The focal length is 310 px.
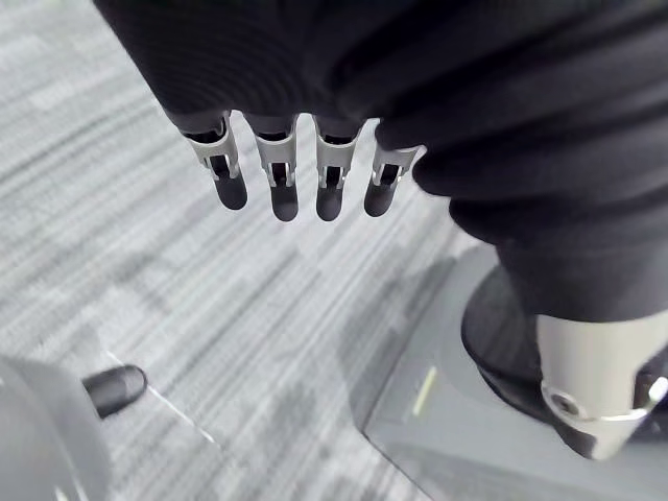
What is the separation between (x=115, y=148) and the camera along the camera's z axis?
0.600 metres

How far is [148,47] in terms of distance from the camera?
6.1 centimetres

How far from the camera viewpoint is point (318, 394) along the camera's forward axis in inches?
24.22

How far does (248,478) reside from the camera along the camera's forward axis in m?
0.530

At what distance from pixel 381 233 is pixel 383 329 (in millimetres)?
244

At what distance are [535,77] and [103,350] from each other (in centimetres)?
63.4

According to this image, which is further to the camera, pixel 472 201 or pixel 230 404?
pixel 230 404

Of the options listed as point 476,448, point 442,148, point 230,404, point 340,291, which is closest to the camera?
point 442,148

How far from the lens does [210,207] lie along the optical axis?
640 mm

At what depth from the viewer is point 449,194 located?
0.217ft

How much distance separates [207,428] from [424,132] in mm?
608

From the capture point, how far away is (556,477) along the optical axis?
0.345 metres

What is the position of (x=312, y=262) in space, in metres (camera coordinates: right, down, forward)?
(-0.064, 0.004, 0.698)

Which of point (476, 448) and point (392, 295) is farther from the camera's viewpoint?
point (392, 295)

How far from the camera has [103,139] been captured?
23.49 inches

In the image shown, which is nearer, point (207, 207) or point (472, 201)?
point (472, 201)

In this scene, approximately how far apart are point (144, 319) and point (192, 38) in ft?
1.923

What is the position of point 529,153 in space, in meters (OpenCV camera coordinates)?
(0.028, -0.016, 0.047)

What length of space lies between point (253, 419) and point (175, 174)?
49.1cm

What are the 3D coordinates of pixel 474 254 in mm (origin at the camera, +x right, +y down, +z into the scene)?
(390, -19, 918)

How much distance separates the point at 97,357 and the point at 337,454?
44.5 cm

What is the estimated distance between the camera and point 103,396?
0.480 m

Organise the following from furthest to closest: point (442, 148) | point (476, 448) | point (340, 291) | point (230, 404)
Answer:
point (340, 291)
point (230, 404)
point (476, 448)
point (442, 148)
